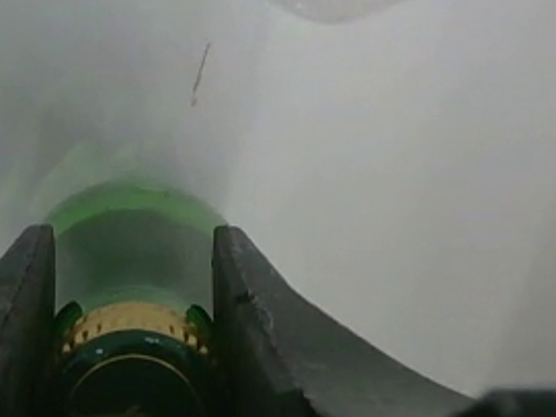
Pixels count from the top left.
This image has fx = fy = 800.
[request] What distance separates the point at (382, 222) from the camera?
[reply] 32.2 centimetres
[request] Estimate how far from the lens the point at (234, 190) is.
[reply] 30.7 centimetres
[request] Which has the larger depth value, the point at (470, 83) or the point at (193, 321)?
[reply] the point at (470, 83)
